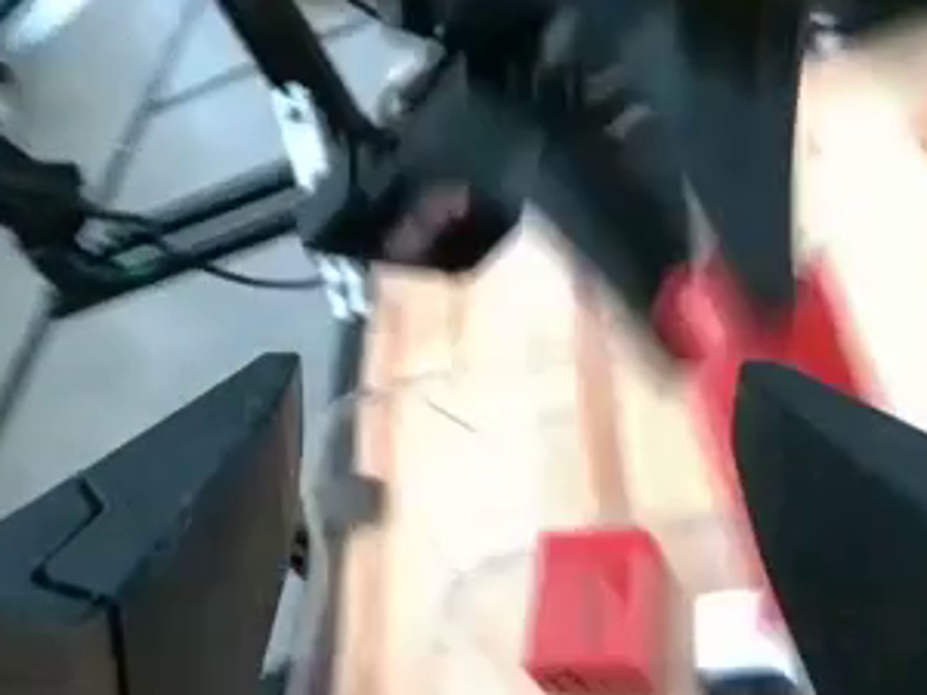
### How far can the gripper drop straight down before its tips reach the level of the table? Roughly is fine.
Approx. 11 inches.

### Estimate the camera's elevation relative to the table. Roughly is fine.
Approx. 14 inches.

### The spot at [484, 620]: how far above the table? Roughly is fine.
Approx. 0 inches.

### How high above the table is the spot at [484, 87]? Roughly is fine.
Approx. 10 inches.

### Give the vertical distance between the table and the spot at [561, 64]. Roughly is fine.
Approx. 10 inches.

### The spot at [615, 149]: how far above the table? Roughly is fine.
Approx. 10 inches.

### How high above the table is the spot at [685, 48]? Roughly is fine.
Approx. 11 inches.

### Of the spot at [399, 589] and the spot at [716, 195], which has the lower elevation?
The spot at [399, 589].

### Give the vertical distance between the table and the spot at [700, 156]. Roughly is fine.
Approx. 10 inches.

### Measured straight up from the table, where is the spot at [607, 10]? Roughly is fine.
Approx. 11 inches.

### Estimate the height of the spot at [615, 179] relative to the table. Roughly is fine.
Approx. 10 inches.

